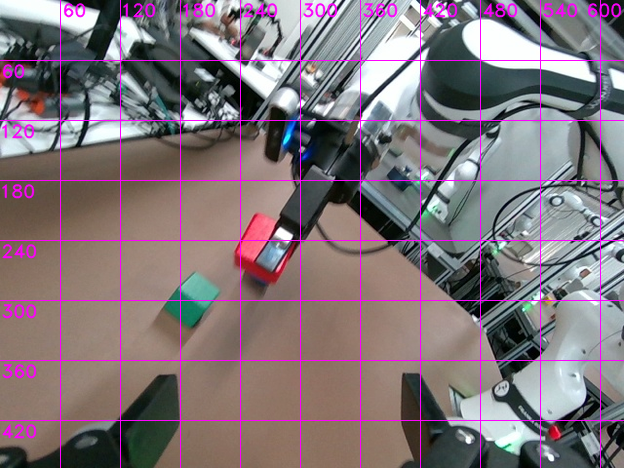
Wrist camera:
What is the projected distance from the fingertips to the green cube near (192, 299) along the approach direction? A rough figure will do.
roughly 354 millimetres
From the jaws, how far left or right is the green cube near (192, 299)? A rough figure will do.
left 160 millimetres
